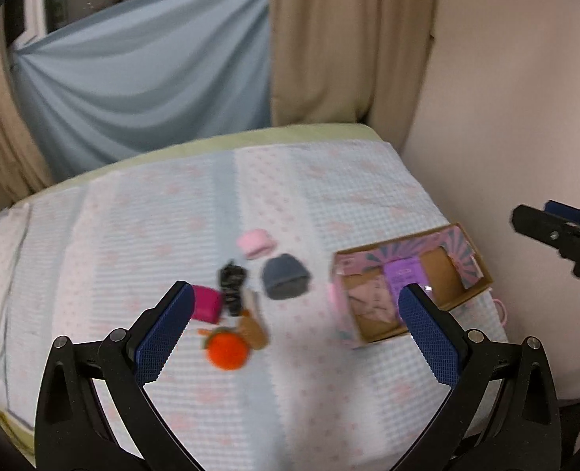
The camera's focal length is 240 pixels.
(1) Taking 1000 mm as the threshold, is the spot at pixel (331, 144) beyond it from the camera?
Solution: No
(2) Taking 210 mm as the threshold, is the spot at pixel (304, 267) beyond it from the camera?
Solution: Yes
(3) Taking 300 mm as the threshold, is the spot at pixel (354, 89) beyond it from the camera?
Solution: Yes
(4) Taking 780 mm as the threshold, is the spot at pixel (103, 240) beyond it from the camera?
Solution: No
